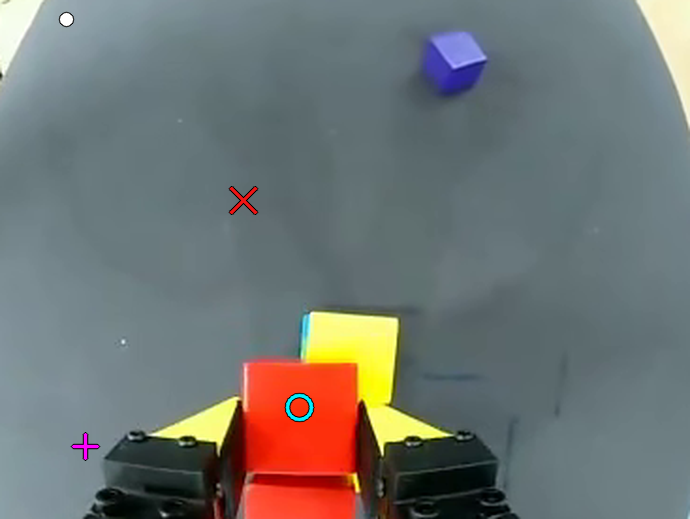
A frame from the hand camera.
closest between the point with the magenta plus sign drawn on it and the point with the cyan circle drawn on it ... the point with the cyan circle drawn on it
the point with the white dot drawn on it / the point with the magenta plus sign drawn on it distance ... 38.9 centimetres
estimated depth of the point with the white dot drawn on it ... 27.0 centimetres
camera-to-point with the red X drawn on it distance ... 23.4 centimetres
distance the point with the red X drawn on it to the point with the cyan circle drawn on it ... 16.4 centimetres
